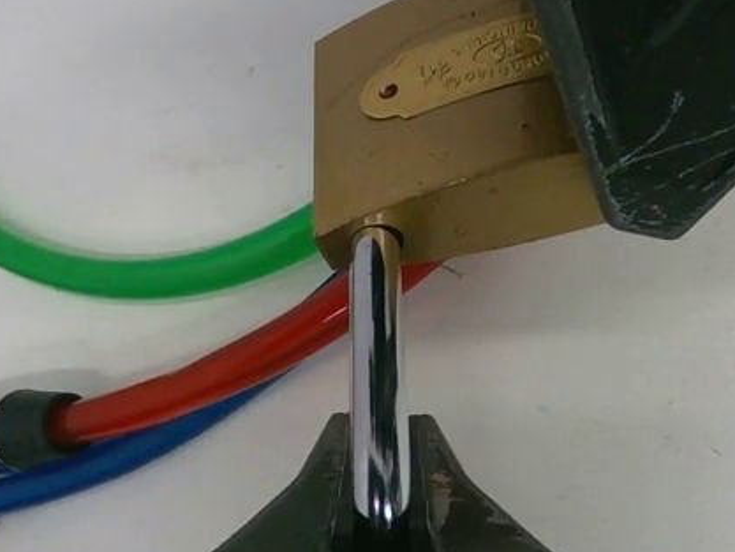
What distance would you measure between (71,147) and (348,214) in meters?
0.177

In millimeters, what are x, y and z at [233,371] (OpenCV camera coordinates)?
(-34, 25, 197)

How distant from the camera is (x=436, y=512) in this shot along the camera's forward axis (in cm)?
9.2

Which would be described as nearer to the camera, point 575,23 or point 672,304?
point 575,23

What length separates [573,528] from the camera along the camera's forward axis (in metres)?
0.172

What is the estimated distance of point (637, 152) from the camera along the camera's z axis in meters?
0.095

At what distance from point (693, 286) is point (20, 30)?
24.1 centimetres

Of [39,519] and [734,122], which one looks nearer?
[734,122]

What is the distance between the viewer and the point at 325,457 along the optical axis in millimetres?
115

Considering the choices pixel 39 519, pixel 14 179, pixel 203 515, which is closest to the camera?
pixel 203 515

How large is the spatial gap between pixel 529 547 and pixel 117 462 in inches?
6.88

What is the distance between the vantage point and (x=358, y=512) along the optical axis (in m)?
0.097

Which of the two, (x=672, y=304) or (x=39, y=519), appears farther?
(x=39, y=519)

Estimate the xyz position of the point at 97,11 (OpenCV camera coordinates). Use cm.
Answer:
(-8.9, -8.7, 26.2)

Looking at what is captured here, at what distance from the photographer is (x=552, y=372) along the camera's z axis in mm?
179

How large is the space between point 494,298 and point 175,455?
108mm

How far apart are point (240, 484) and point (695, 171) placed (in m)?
0.158

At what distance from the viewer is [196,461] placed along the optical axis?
22.3 centimetres

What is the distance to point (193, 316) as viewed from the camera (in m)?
0.230

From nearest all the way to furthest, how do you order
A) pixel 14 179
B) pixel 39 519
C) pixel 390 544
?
pixel 390 544, pixel 39 519, pixel 14 179

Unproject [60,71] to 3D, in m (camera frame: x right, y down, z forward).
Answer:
(-0.103, -0.069, 0.267)

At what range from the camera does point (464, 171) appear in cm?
10.9

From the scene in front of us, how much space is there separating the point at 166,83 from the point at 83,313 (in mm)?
78
